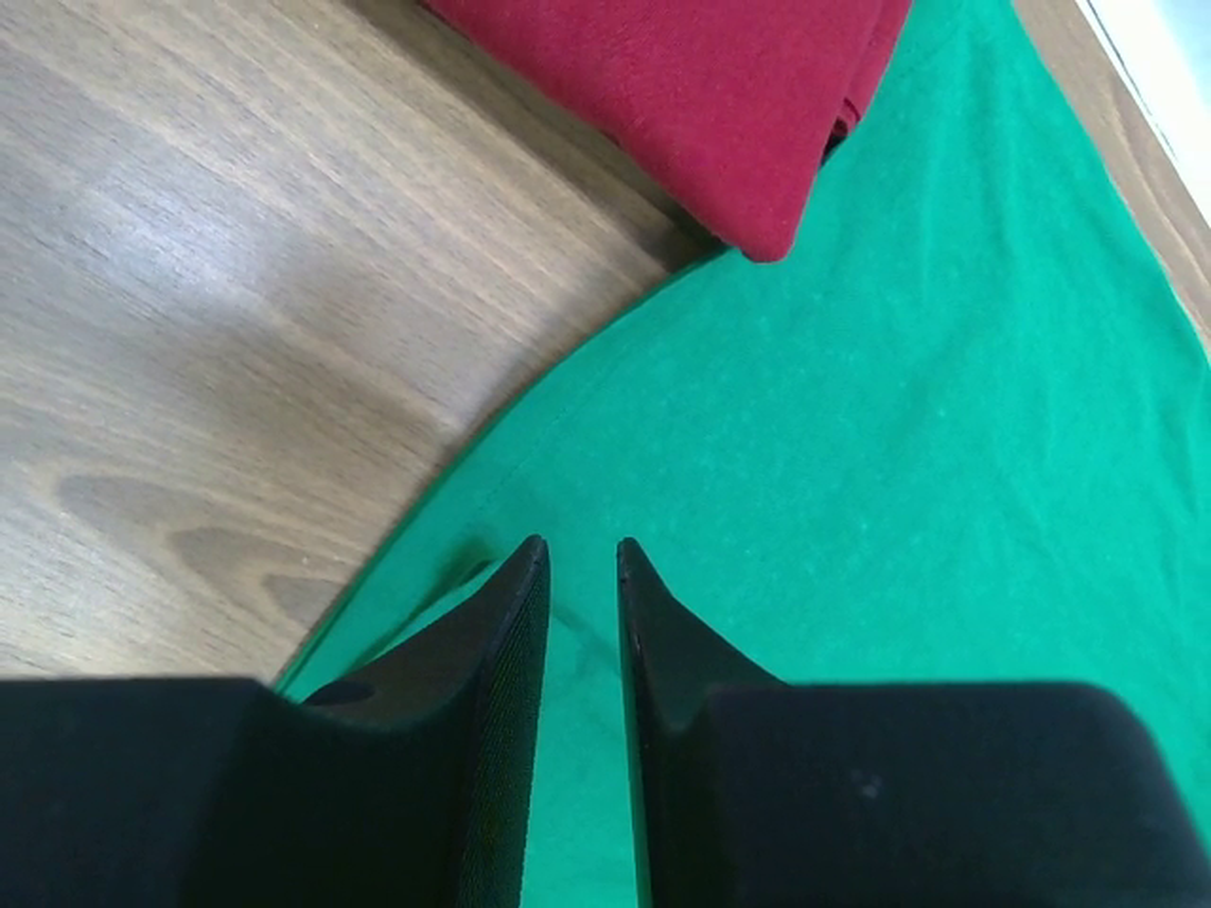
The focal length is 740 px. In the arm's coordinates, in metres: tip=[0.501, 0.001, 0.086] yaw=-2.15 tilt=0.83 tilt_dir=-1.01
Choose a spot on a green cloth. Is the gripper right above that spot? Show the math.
Green cloth: at (905, 453)
Where the gripper would land: (492, 502)
Error right in the picture ≈ 0.151 m
Error up in the picture ≈ 0.005 m
Picture right, in the arm's axes = (cos(yaw), sin(yaw)) = (cos(-2.15), sin(-2.15)) = (-0.547, -0.837)
Picture up, in the arm's axes = (-sin(yaw), cos(yaw)) = (0.837, -0.547)
Move = error right × picture right + error up × picture up = 0.151 × (-0.547, -0.837) + 0.005 × (0.837, -0.547) = (-0.078, -0.129) m
New position = tip + move = (0.501, 0.001) + (-0.078, -0.129) = (0.423, -0.128) m
Length of the move = √((-0.078)² + (-0.129)²) = 0.151 m
Lined up (within 0.02 m)? 0.151 ≥ 0.02, so no
